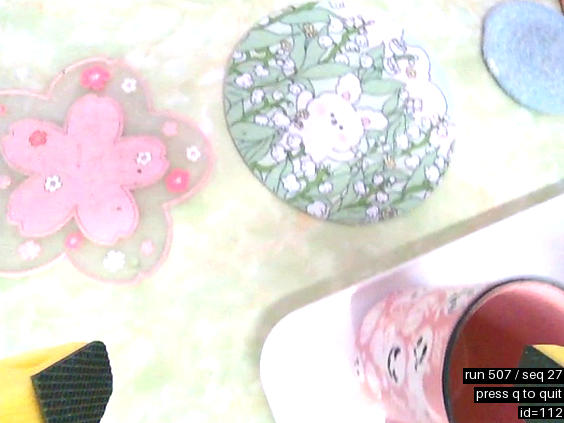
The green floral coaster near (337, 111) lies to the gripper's right.
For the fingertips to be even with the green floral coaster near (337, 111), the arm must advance 9.5 in.
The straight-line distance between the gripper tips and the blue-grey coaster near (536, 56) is 14.6 in.
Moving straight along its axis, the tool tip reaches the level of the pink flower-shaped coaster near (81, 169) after 6.8 in.
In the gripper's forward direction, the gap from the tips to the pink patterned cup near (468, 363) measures 4.9 in.
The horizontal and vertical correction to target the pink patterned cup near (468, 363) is 4.1 in right and 6.0 in down.
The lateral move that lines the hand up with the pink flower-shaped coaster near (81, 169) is 5.8 in left.
